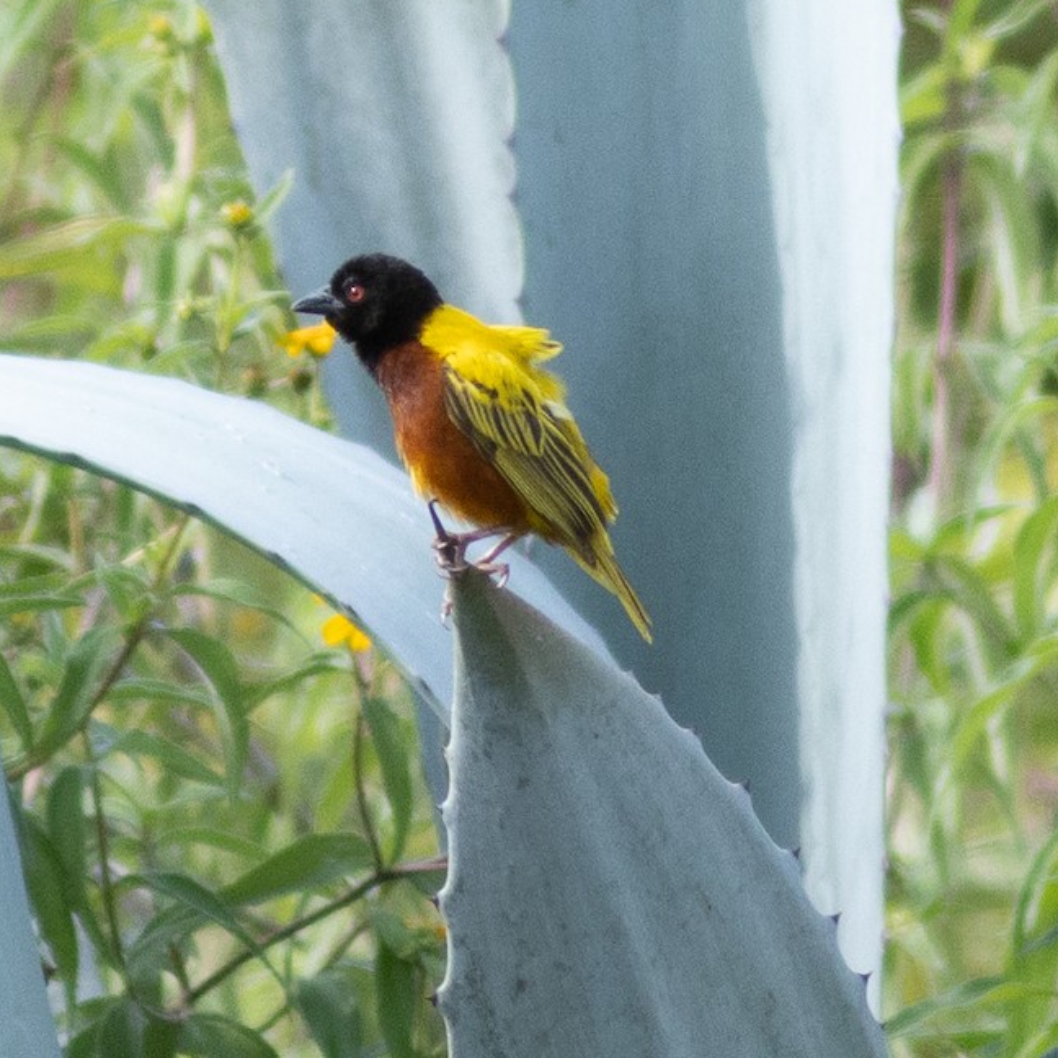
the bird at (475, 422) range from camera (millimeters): 948
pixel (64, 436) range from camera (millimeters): 827
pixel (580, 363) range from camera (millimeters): 949
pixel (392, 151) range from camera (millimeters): 978
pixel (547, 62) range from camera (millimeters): 945
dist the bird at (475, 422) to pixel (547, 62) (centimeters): 10.2
